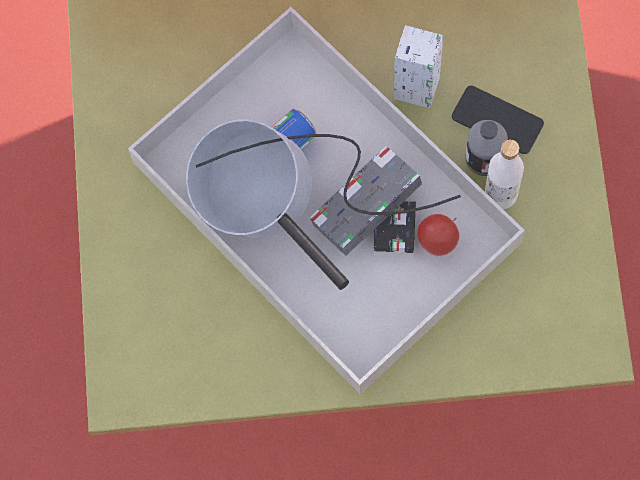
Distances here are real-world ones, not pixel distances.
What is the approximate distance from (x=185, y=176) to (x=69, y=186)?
0.807 metres

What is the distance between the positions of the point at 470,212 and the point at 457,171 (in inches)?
3.54

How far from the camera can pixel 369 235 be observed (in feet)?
10.253

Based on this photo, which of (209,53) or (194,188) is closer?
(194,188)

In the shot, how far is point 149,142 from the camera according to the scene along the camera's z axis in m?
3.152

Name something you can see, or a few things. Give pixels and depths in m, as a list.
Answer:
- bottle (484, 145): 3.049 m
- box (397, 231): 3.100 m

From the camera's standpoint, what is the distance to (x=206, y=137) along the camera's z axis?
301.8 cm

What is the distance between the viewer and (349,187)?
3097 millimetres

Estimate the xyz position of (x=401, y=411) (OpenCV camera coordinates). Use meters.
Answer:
(0.175, 0.368, 3.730)

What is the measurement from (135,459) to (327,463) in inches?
16.16

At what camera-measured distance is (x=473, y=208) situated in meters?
3.134

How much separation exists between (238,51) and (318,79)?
6.34 inches

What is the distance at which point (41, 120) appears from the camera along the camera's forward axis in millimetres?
3965

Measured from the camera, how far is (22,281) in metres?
3.848

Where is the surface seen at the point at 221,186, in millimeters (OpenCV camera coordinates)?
(-176, -96, 3115)

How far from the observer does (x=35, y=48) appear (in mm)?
4020
